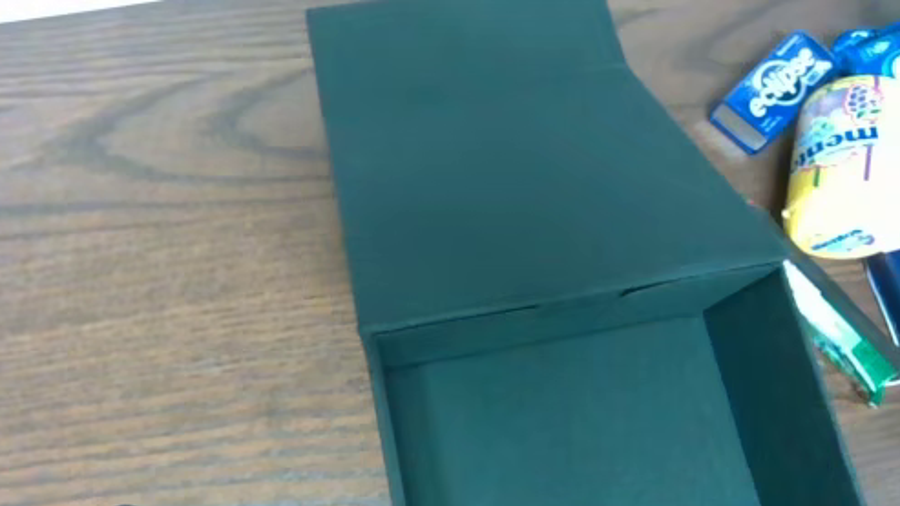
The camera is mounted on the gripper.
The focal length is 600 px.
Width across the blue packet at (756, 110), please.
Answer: 3.9 cm or so.
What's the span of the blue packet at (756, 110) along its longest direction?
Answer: 8.4 cm.
